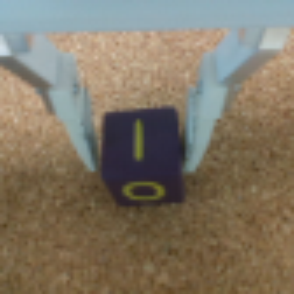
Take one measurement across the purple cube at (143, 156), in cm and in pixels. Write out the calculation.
Real size ≈ 3.4 cm
Endpoints: (102, 160), (178, 154)
Size in pixels = √((178 − 102)² + (160 − 154)²) = 76 px
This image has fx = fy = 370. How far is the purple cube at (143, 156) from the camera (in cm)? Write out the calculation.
Depth = focal length × real size ÷ size in pixels = 370 × 3.4 ÷ 76 = 16.6 cm
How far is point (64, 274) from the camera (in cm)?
17.4
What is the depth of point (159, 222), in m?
0.180
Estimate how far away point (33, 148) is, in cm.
21.0
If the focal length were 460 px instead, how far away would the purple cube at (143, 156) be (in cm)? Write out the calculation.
Depth = focal length × real size ÷ size in pixels = 460 × 3.4 ÷ 76 = 20.6 cm
